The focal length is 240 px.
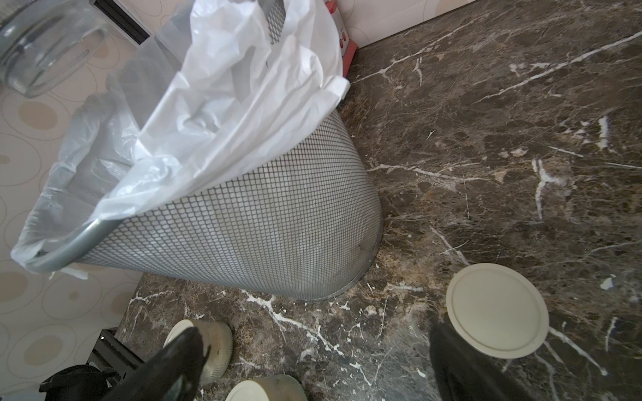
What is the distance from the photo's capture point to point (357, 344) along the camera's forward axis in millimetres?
291

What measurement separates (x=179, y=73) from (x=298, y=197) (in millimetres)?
120

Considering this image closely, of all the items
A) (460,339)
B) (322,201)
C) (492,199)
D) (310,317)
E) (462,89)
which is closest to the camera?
(460,339)

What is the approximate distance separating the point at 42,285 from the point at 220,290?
0.449 m

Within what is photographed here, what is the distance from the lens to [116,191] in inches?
3.84

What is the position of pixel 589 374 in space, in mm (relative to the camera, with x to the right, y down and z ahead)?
(219, 133, 196)

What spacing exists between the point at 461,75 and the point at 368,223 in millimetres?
286

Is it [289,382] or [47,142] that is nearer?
[289,382]

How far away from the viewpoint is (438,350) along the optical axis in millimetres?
89

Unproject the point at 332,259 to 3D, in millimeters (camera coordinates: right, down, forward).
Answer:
(12, 60, 254)

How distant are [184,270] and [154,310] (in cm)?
50.5

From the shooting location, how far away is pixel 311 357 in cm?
31.1

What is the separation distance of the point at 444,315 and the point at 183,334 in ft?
0.871

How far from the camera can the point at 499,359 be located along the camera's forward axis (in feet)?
0.739

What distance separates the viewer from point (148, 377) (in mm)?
66

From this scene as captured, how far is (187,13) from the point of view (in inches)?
9.73

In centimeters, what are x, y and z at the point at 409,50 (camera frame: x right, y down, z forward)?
(17.2, -27.3, 47.0)

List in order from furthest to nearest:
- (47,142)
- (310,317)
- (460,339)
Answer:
1. (47,142)
2. (310,317)
3. (460,339)

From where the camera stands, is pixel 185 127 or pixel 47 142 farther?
pixel 47 142

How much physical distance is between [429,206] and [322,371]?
0.794ft

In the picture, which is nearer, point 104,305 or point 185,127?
point 185,127

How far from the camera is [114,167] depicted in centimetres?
24.4

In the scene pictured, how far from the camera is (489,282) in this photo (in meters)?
0.239
